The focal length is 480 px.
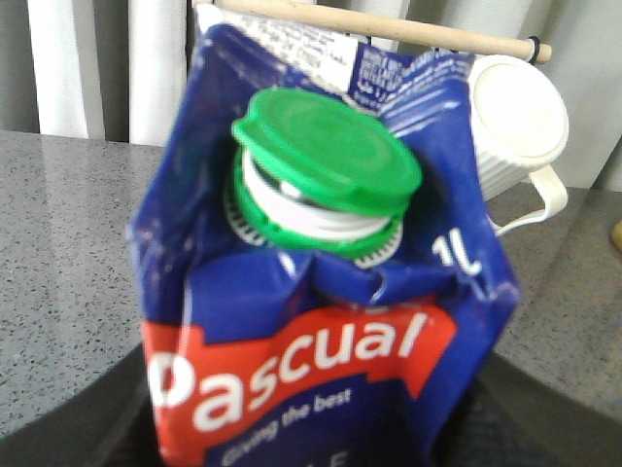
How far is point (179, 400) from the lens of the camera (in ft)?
0.205

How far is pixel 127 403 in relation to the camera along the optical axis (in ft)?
0.234

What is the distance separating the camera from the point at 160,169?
65 millimetres

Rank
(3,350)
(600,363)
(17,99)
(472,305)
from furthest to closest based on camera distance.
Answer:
1. (17,99)
2. (600,363)
3. (3,350)
4. (472,305)

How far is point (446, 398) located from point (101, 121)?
1.578 ft

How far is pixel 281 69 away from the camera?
87mm

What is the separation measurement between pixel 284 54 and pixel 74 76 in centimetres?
42.3

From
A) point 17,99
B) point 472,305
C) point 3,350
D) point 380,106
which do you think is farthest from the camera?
point 17,99

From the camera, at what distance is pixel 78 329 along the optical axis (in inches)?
10.89

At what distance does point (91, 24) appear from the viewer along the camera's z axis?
42.9 centimetres

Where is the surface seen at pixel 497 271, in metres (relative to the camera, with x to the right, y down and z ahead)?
(0.025, 0.008, 0.064)

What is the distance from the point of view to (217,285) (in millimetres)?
61

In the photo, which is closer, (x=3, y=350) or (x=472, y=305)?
(x=472, y=305)

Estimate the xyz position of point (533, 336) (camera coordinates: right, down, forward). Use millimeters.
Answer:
(161, 90, 348)

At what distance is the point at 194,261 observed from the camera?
63 millimetres

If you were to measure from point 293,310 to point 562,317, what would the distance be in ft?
1.235

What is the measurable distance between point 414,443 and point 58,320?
25.7 cm

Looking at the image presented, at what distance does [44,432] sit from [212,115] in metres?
0.051

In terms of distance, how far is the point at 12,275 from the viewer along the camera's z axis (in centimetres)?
30.3

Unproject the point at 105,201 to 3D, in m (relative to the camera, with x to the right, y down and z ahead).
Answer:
(-0.168, -0.008, 0.391)

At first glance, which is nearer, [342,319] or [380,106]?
[342,319]

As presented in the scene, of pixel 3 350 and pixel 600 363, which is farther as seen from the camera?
pixel 600 363

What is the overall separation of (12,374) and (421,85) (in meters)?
0.258
